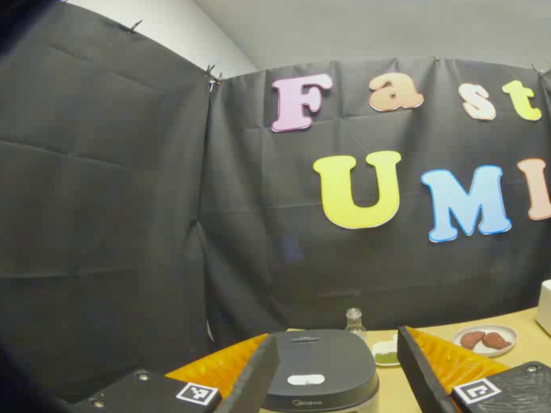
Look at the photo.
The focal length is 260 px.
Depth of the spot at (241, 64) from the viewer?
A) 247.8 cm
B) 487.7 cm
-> A
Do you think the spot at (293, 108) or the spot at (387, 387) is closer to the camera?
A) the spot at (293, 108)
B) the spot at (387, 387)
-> B
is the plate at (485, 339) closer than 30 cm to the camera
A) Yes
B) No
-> B
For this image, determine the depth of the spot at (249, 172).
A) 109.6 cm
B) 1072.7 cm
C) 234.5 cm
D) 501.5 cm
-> A
